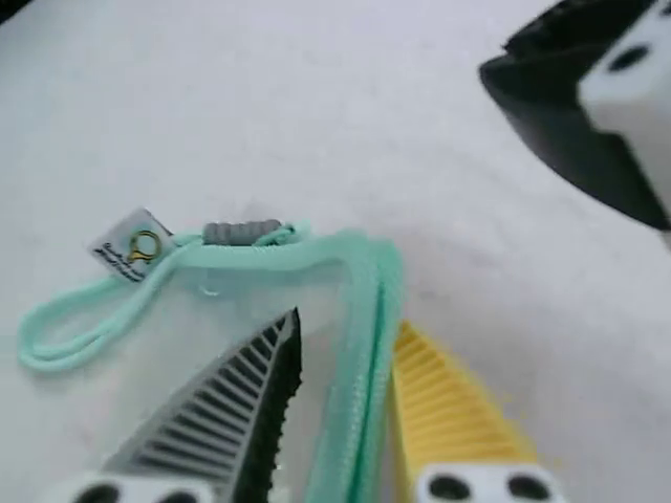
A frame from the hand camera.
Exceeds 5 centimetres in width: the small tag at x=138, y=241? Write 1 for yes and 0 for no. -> 0
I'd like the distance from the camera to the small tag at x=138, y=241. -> Looking through the camera, the small tag at x=138, y=241 is about 21.5 centimetres away.
